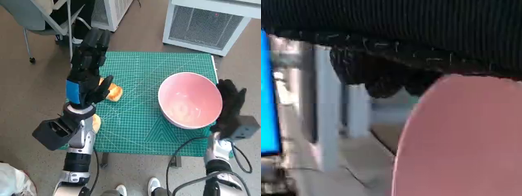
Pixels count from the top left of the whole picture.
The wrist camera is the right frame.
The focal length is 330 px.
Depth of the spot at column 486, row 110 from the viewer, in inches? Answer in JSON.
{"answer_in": 5.9}
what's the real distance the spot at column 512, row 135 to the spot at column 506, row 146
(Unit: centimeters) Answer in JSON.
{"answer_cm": 0.9}
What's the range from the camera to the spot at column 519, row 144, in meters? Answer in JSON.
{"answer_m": 0.153}
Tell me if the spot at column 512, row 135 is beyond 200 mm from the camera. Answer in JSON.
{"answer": false}
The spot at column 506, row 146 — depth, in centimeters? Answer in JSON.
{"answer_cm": 15.8}
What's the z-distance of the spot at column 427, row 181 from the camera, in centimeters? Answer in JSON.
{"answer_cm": 18.4}
